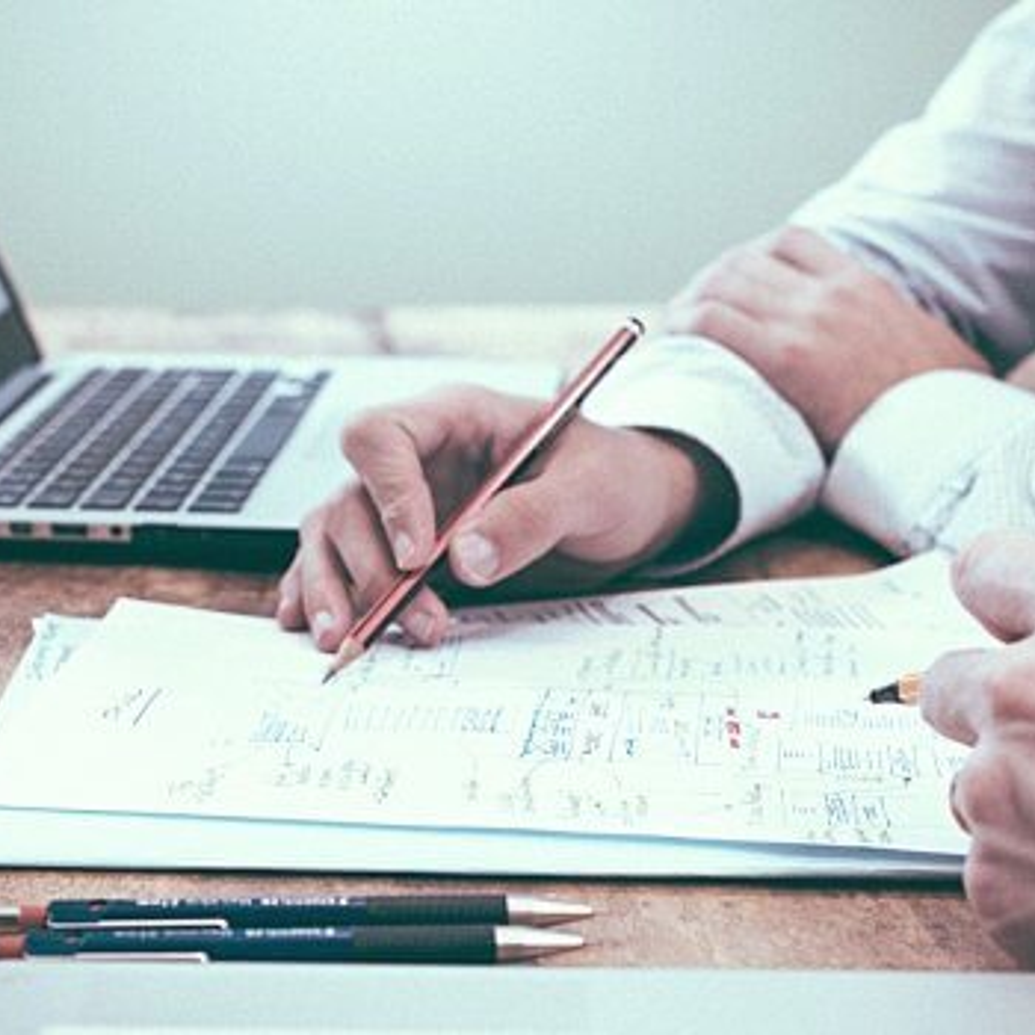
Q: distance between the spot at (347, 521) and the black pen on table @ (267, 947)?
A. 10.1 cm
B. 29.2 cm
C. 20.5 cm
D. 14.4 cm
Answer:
C
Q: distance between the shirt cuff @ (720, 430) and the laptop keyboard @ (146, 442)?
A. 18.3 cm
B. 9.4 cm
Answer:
A
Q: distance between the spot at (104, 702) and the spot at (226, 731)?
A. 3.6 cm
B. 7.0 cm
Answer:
A
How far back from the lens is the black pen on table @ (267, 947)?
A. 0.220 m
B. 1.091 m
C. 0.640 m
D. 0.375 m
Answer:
C
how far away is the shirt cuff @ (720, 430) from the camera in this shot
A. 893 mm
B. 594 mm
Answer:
A
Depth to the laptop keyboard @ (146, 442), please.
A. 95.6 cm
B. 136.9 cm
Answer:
A
